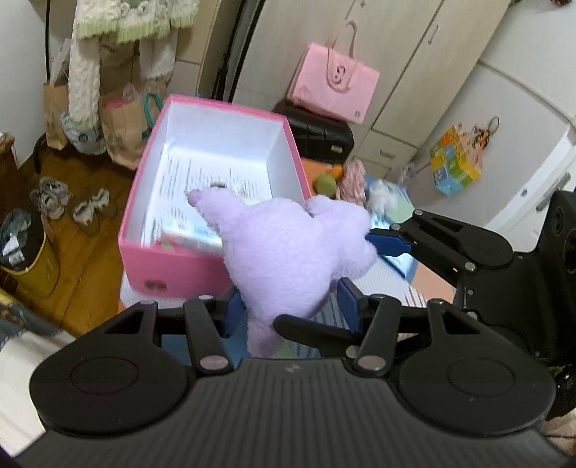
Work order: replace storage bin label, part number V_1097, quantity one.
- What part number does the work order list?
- The work order lists part number V_1097.
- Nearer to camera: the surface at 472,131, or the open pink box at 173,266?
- The open pink box at 173,266
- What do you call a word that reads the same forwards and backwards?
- A palindrome
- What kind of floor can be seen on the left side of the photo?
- A brown wooden floor
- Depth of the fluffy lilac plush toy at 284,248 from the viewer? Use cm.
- Roughly 13.2 cm
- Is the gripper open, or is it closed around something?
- The gripper is closed around a fluffy purple object.
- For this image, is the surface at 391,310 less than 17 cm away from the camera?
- Yes
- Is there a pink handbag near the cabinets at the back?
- Yes, there is a pink handbag near the cabinets.
